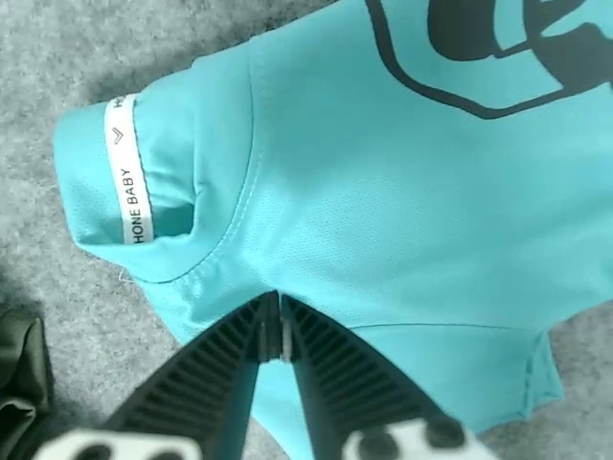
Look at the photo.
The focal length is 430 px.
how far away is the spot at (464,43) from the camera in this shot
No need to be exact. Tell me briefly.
Close to 152mm.
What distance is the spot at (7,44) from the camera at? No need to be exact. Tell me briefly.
About 159mm from the camera.
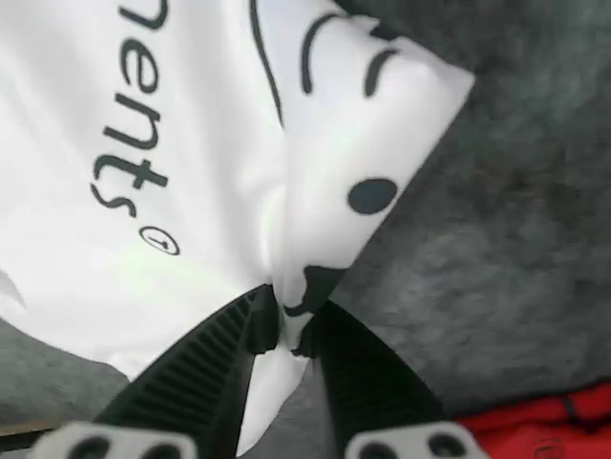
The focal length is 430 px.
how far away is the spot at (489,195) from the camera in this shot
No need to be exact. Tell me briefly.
Close to 146mm.
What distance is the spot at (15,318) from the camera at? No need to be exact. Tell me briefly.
About 188mm from the camera.
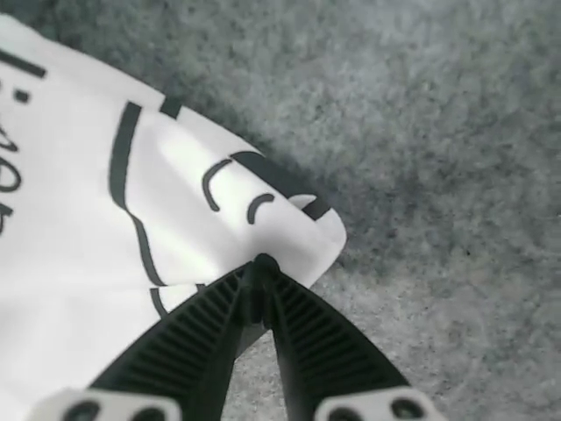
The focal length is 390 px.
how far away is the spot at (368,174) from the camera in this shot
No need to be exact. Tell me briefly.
Close to 114mm.
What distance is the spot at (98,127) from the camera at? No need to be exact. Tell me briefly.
About 103mm from the camera.
